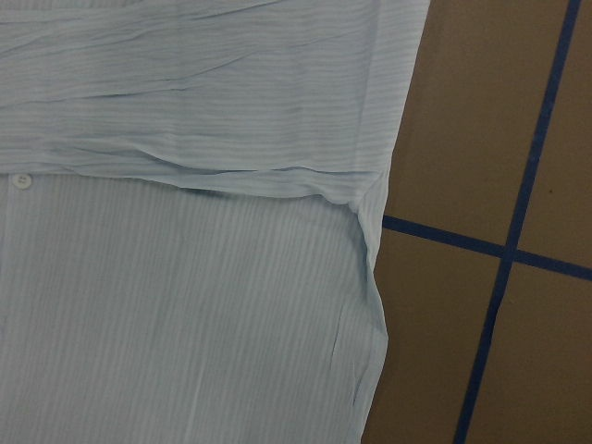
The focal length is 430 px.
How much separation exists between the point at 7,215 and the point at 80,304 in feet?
0.271

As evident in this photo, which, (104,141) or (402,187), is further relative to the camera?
(402,187)

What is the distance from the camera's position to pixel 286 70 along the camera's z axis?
12.70 inches

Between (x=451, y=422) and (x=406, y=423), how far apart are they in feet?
0.121

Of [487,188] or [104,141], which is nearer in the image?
[104,141]

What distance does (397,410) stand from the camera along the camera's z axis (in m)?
0.337

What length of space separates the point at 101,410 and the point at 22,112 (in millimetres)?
224

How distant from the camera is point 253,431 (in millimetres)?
325

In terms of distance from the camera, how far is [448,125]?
0.335m

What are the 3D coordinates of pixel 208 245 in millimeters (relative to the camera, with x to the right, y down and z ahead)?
(-66, 18, 317)

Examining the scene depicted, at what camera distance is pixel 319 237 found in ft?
1.072

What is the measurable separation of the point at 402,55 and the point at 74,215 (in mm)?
268

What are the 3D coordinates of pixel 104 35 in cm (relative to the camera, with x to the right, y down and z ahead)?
(-13.9, -13.4, 31.0)

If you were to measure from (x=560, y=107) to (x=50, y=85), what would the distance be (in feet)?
1.277

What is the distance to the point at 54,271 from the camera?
31.1 cm

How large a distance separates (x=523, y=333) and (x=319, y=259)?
0.577 feet

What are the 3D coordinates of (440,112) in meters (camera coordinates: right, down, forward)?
(0.112, -0.085, 0.335)

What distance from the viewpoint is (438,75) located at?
0.334 meters

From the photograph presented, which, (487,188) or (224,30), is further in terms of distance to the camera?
(487,188)

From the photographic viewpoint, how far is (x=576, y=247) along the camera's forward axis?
1.132ft

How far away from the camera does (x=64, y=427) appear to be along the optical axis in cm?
31.3
